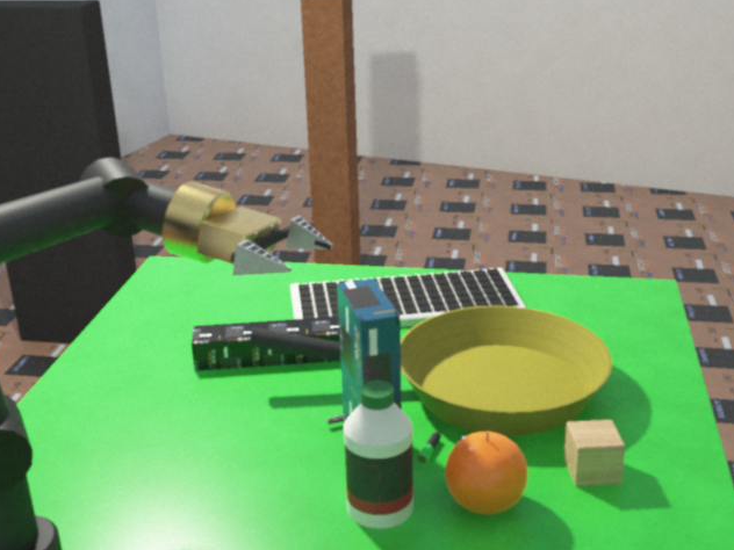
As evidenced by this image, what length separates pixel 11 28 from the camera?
2.427m

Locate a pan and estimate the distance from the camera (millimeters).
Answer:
[488,367], 1157 millimeters

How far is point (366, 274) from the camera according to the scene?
4.630ft

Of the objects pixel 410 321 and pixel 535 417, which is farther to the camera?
pixel 410 321

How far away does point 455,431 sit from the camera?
1045 millimetres

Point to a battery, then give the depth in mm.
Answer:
(429, 447), 1002 mm

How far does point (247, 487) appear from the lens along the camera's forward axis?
0.965 meters

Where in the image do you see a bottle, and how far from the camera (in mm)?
(379, 458), 872 mm

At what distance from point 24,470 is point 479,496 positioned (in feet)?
1.289

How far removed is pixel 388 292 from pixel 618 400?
35.6 cm

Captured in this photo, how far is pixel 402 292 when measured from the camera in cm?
131.4

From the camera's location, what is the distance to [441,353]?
1.183m

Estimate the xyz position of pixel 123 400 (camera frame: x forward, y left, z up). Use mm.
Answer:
(1117, 279, -144)

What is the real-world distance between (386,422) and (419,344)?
29.8 centimetres

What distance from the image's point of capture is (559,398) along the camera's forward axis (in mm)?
1091

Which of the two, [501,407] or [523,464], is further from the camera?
[501,407]

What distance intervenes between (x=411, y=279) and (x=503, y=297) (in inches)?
5.31

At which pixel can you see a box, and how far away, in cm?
(237, 352), 116.8 cm

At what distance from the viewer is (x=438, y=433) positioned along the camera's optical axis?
1025 mm

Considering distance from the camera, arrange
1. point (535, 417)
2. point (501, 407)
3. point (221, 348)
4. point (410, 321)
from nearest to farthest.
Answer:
point (535, 417), point (501, 407), point (221, 348), point (410, 321)

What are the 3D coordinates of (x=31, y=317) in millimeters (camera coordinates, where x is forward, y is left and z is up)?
(2788, 958, -121)
